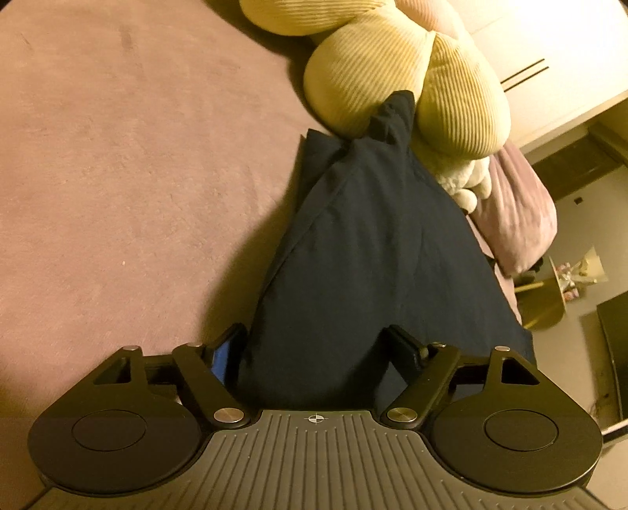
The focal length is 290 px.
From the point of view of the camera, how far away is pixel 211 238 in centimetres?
15.8

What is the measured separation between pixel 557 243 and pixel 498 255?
2173 millimetres

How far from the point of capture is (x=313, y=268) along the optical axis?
0.456ft

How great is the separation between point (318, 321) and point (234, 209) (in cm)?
9.2

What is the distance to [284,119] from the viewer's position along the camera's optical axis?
26.3 cm

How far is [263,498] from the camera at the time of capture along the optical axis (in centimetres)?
3.8

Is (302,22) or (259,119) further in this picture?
(302,22)

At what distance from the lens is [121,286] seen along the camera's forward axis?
111 millimetres

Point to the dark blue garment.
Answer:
(365, 243)

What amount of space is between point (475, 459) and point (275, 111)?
291mm

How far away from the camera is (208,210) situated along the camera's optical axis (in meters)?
0.16

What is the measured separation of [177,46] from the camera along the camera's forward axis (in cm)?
19.4

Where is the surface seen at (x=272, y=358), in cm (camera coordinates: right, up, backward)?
(-1.8, -4.1, -11.7)

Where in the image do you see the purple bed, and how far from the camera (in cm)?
(118,157), 12.9 cm

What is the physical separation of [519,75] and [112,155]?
6.941ft

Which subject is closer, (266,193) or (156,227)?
(156,227)

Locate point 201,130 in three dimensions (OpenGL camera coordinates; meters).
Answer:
(-0.080, 0.091, -0.182)

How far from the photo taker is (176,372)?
83mm

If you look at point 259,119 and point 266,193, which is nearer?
point 266,193
